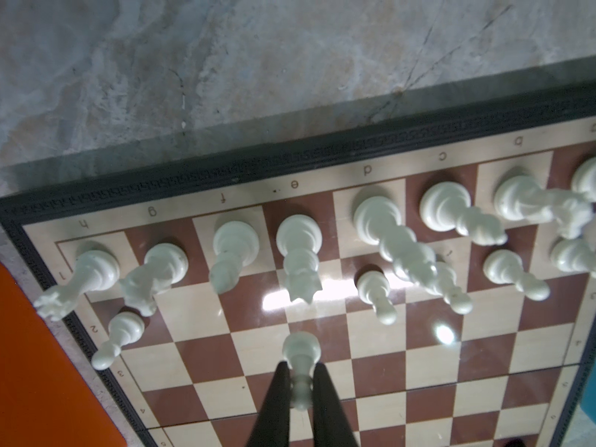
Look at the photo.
distance from the tiny white chessmen seen at [374, 216] to the white pawn seen at [301, 346]	0.056 meters
range to the white pawn seen at [301, 346]	0.096 meters
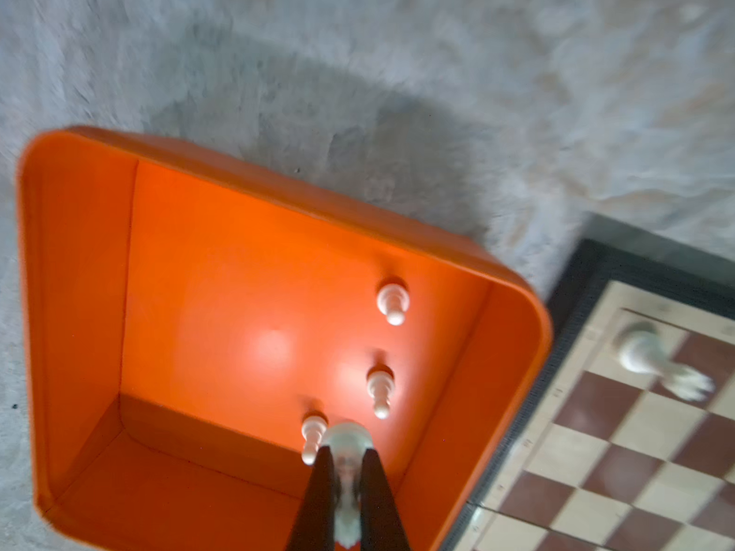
distance from the point at [504, 393] to the orange tray seen at [74, 284]	0.181 meters
range to the point at [18, 392]	0.190 meters
